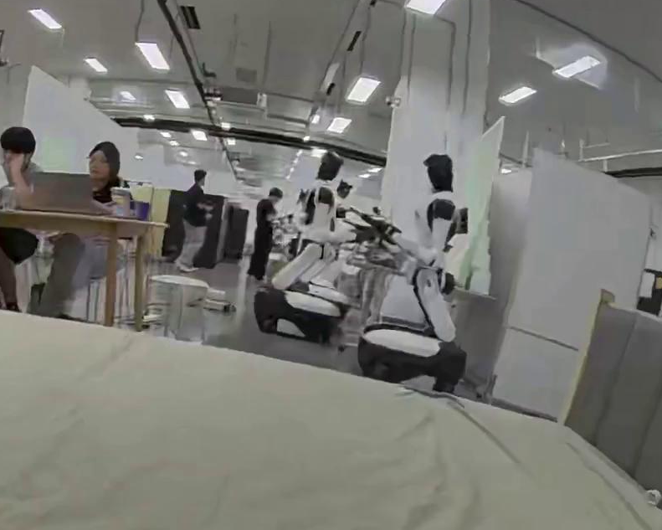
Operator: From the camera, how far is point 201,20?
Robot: Approx. 7.39 metres
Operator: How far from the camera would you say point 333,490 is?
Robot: Approx. 0.53 metres
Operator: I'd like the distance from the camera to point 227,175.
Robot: Approx. 8.28 metres
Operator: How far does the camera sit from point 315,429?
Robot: Approx. 0.71 metres
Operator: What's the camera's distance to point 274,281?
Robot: Approx. 3.95 metres
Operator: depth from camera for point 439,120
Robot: Approx. 6.07 metres
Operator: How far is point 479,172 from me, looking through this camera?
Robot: Approx. 3.91 metres
